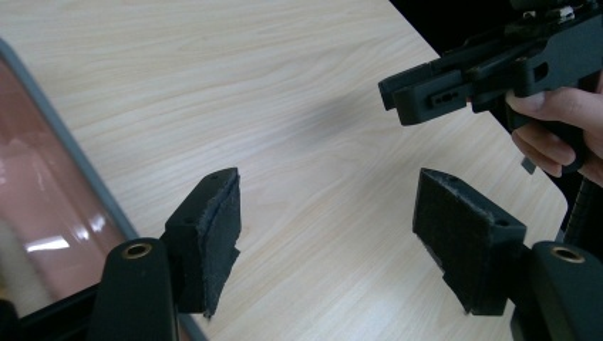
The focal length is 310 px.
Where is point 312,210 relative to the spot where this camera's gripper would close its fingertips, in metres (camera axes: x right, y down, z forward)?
(0.000, 0.028, 0.162)

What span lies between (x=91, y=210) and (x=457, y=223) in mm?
221

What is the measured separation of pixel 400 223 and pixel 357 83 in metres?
0.18

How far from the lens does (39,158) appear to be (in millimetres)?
203

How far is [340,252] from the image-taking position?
0.27 m

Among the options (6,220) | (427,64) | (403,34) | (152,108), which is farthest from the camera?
(403,34)

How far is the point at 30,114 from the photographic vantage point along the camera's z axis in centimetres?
17.3

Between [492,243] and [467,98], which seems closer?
[492,243]

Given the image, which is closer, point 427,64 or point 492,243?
point 492,243

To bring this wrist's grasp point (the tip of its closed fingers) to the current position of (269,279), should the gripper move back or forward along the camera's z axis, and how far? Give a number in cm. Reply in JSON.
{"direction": "forward", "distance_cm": 12.0}

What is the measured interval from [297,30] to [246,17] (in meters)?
0.07

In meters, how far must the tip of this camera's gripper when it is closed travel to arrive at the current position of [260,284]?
0.14

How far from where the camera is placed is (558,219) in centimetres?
43.0

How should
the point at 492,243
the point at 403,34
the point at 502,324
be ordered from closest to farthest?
the point at 492,243 → the point at 502,324 → the point at 403,34

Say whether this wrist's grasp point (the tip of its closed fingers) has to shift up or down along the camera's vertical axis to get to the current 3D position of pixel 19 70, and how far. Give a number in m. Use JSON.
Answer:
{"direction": "up", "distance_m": 0.054}

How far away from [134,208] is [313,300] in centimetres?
14.9

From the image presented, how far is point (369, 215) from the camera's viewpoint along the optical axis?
0.982 feet

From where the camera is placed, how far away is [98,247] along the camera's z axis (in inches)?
7.68

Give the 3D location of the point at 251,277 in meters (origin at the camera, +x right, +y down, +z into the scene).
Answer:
(-0.037, 0.079, 0.228)

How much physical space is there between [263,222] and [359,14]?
14.62 inches

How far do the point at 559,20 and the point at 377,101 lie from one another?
0.705ft

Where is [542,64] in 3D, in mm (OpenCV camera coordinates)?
(130, -57, 165)

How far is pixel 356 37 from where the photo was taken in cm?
43.6

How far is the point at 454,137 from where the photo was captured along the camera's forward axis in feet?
1.38

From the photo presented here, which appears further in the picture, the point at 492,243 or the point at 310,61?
the point at 310,61

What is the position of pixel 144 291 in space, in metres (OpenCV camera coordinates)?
(-0.028, 0.022, 0.055)

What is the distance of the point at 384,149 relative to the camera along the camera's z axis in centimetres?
35.2
